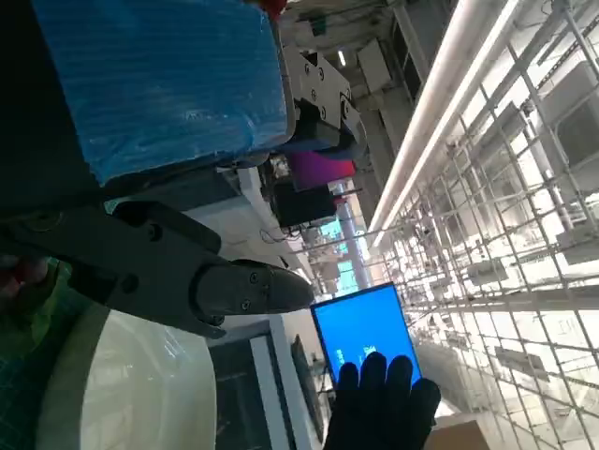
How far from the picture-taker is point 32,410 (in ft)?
0.840

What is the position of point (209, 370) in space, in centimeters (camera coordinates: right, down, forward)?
(-11.5, 18.5, 47.3)

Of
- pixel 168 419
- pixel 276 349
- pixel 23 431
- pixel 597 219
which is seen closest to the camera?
pixel 23 431

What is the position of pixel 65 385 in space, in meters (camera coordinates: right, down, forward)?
(-0.164, 0.112, 0.256)

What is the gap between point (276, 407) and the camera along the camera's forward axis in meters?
1.398

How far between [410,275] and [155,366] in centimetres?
591.6

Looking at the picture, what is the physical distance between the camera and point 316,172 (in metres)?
2.797

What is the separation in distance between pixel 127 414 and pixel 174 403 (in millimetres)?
92

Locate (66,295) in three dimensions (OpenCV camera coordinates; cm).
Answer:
(-20.6, 6.1, 32.5)

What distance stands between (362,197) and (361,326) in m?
4.678

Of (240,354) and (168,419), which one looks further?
(240,354)

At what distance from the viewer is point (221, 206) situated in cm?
181.6

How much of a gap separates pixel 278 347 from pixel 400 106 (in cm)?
518.1

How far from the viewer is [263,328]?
154.8 centimetres

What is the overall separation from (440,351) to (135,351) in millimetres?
6335

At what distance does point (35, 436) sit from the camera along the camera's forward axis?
0.812ft

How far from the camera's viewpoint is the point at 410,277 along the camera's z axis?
595.7 cm

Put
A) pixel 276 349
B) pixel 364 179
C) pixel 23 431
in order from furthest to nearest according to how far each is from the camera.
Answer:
pixel 364 179, pixel 276 349, pixel 23 431

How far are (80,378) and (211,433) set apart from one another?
23.7 centimetres

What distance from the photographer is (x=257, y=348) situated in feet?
4.766

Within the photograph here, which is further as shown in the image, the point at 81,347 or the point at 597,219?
the point at 597,219

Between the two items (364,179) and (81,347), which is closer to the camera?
(81,347)

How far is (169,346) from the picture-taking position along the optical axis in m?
0.443
